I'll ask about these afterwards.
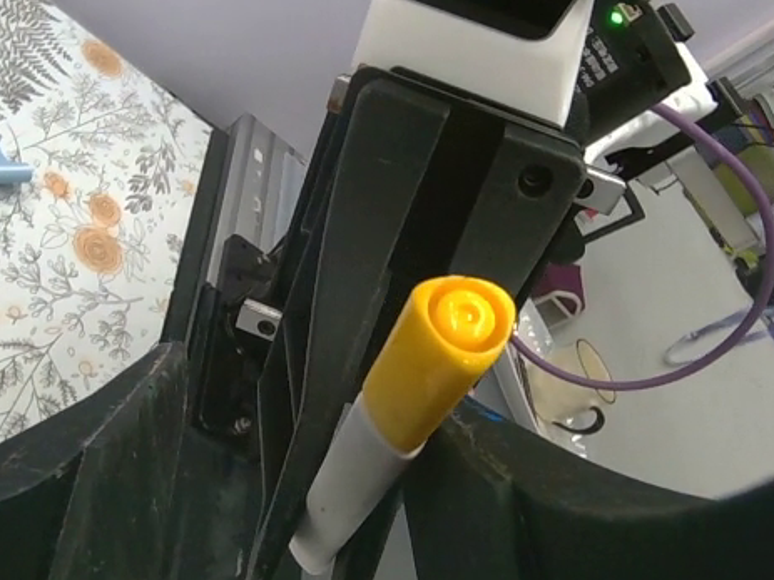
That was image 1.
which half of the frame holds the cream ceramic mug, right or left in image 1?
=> right
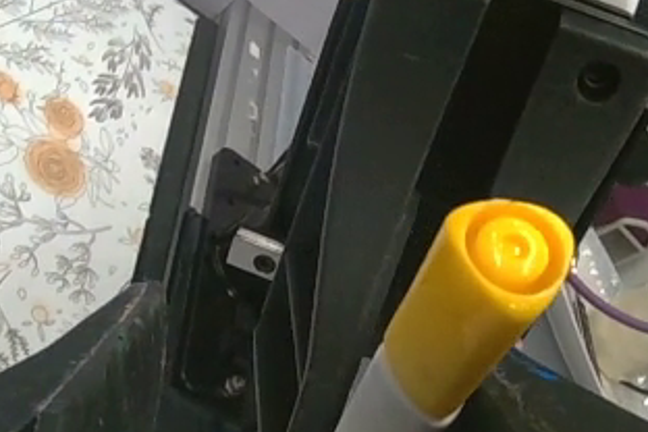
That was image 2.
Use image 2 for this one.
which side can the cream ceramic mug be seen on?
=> right
